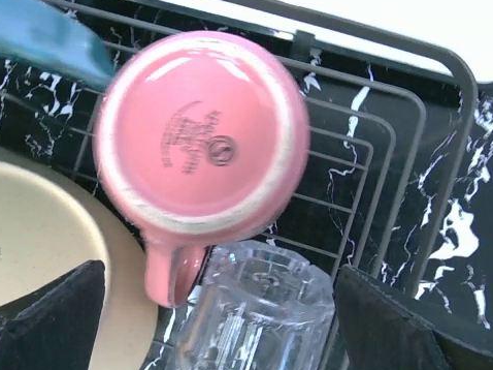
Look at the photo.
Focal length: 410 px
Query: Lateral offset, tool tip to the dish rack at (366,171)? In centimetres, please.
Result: 9.7 cm right
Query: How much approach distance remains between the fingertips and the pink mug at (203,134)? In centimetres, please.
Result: 4.7 cm
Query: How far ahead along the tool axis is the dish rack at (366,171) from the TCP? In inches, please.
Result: 4.4 in
